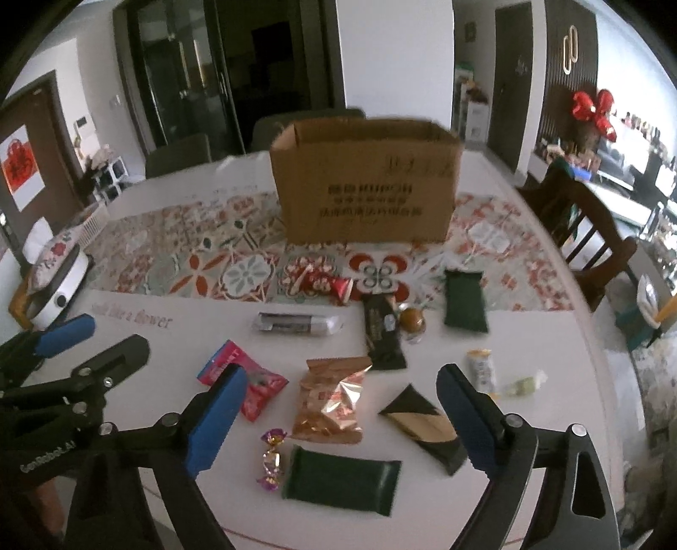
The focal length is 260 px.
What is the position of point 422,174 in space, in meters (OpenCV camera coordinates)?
(0.095, -0.137, 0.276)

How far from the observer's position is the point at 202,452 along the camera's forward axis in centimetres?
6.6

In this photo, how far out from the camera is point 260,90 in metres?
1.264

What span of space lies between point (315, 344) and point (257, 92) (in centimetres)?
174.2

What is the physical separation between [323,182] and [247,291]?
0.169m

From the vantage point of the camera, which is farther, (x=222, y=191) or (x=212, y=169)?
(x=212, y=169)

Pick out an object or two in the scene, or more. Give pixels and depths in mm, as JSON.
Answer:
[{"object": "cardboard box", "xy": [365, 180], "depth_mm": 289}, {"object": "gold packet", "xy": [332, 400], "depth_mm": 195}]

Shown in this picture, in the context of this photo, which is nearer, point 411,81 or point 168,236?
point 168,236

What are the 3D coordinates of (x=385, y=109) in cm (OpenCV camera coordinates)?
(23.2, -98.9, 115.6)

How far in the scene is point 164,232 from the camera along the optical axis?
1.528ft

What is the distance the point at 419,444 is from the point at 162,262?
0.482 meters

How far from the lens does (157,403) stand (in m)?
0.225

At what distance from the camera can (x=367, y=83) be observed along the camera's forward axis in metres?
1.050

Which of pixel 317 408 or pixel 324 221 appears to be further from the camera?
pixel 324 221

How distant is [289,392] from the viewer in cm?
23.5

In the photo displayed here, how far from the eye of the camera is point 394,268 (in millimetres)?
333

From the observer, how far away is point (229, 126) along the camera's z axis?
1365 millimetres

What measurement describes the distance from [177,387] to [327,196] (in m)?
0.291
